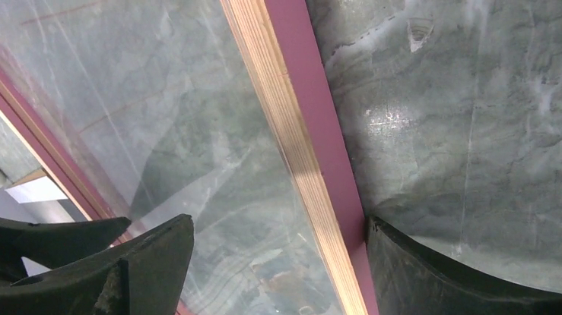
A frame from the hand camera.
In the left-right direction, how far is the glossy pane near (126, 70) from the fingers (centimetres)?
8.5 to the left
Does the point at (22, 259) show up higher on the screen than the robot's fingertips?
no
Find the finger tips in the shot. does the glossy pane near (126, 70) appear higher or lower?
higher
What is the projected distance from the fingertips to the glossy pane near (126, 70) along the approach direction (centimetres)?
8.2
